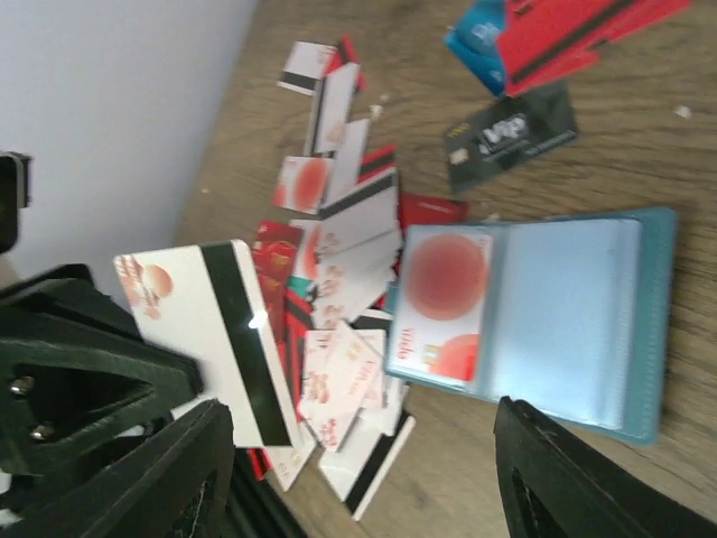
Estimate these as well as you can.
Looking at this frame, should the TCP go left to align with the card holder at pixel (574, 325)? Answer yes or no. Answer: no
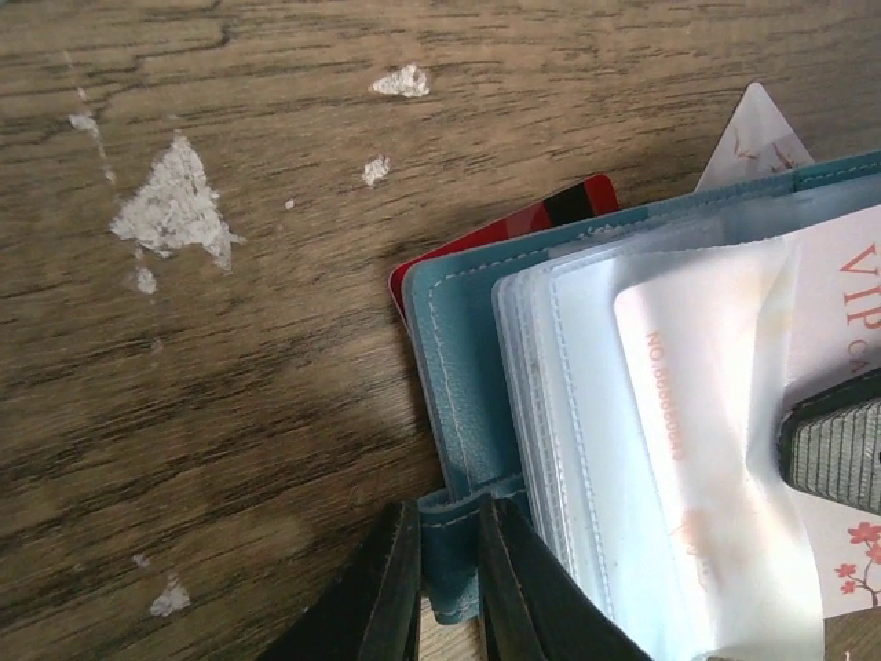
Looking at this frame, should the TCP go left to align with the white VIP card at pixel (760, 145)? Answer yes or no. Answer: no
